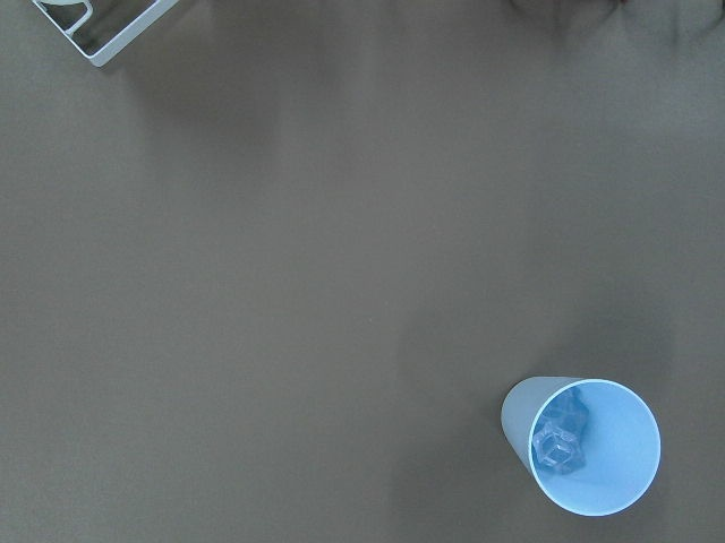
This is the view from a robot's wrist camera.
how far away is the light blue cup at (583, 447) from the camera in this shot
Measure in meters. 0.362 meters
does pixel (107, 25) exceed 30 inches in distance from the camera No
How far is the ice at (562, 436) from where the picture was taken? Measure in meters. 0.366 meters
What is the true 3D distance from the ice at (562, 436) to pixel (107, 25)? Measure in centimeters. 43.0 centimeters
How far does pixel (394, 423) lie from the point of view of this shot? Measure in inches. 14.6 inches
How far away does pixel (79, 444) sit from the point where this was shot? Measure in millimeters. 358 millimeters
